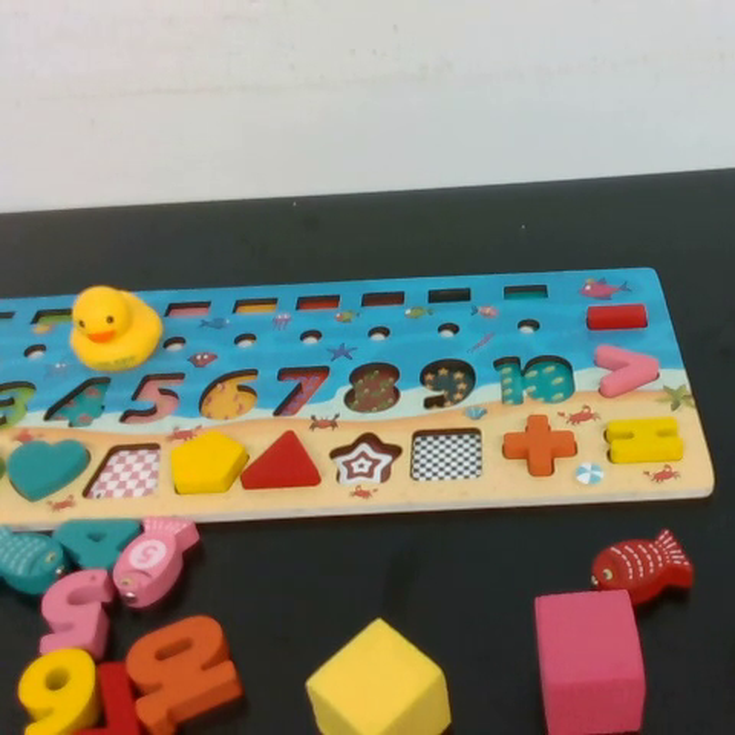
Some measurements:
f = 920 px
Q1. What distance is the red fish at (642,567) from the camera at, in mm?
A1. The camera sees the red fish at (642,567) at a depth of 389 mm.

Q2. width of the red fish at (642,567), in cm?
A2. Measured across, the red fish at (642,567) comes to 2.6 cm.

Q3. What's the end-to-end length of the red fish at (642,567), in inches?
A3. The span of the red fish at (642,567) along its longest direction is 1.6 in.

